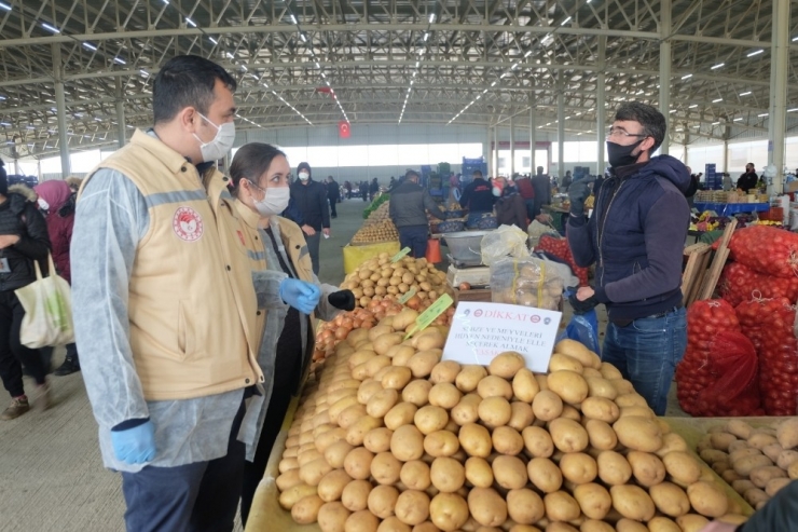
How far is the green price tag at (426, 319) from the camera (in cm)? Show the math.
Endpoints: (404, 338), (451, 296)
Real size ≈ 23.8 cm
Size in pixels = sqrt((451 - 404)^2 + (338 - 296)^2) = 63 px
Focal length ≈ 560 px
Depth = focal length * real size / size in pixels = 560 * 23.8 / 63 = 211.6 cm
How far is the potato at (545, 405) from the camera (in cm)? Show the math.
Endpoints: (546, 388), (546, 422)
Real size ≈ 9.3 cm
Size in pixels = 422 - 388 = 34 px
Depth = focal length * real size / size in pixels = 560 * 9.3 / 34 = 153.2 cm
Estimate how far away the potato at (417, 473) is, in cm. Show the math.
Endpoints: (399, 475), (430, 475)
Real size ≈ 8.4 cm
Size in pixels = 430 - 399 = 31 px
Depth = focal length * real size / size in pixels = 560 * 8.4 / 31 = 151.7 cm
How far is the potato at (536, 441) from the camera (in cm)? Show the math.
Endpoints: (537, 426), (537, 457)
Real size ≈ 8.5 cm
Size in pixels = 457 - 426 = 31 px
Depth = focal length * real size / size in pixels = 560 * 8.5 / 31 = 153.5 cm
